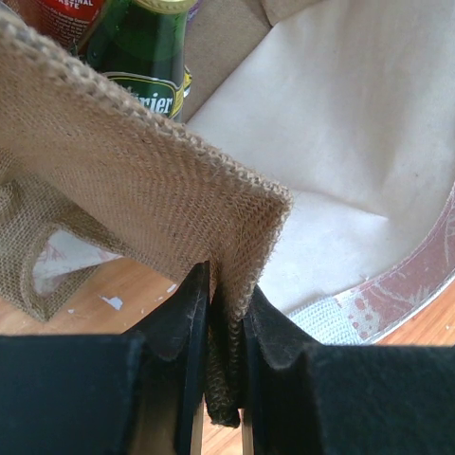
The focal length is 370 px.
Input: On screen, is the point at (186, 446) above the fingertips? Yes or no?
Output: No.
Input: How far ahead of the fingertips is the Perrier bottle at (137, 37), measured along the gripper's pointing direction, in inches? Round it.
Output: Approx. 2 inches.
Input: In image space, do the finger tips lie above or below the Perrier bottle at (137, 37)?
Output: Below.
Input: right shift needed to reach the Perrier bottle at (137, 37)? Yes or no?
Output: No.
